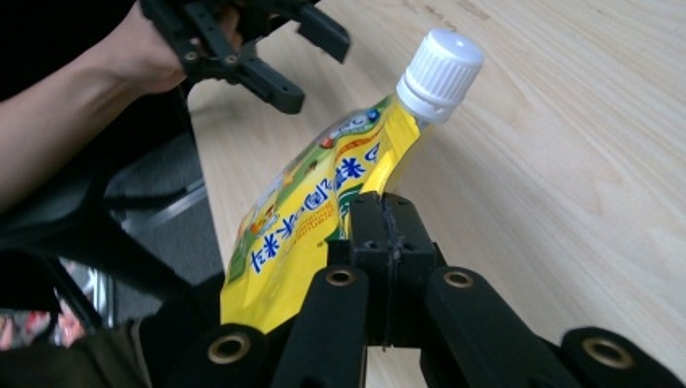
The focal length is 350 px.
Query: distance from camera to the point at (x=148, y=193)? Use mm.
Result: 1338
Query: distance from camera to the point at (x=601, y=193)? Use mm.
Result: 203
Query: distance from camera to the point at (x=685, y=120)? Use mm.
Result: 204
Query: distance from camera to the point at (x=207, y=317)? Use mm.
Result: 369
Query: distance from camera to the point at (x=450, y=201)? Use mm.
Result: 234
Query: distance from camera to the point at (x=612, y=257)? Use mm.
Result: 186
